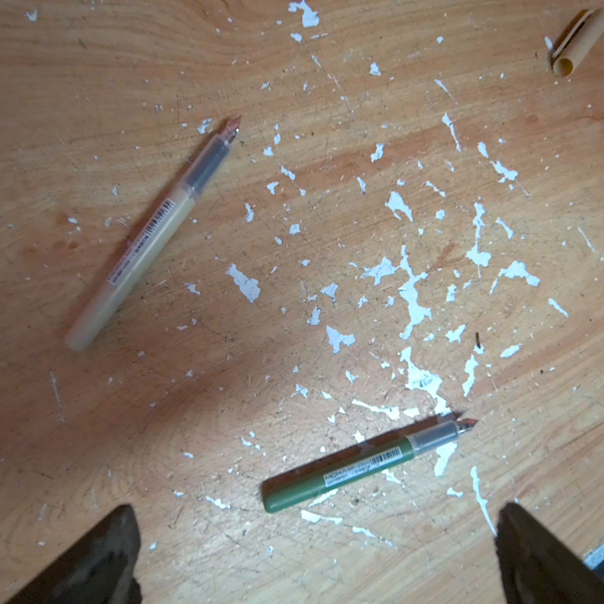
Input: In the wrist camera image, what side-to-side and up-down translation aligns the tool tip with the tan pen at (145,246) in centimetres?
Output: 7.3 cm left, then 4.0 cm up
Input: How should I move, left or right, to get my gripper in line with the dark green pen at (381,456)?
Output: right
Input: What advance is still needed to bring the fingertips level with the dark green pen at (381,456) in centimetres?
Output: 7.7 cm
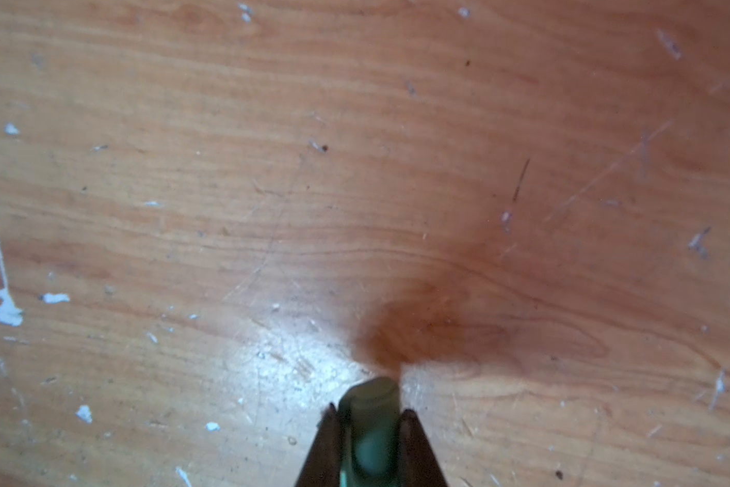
Input: In the wrist camera image, what side-to-side and up-down translation aligns the tool tip with the pale green pen in centimetres?
Output: 0.1 cm right, then 0.9 cm up
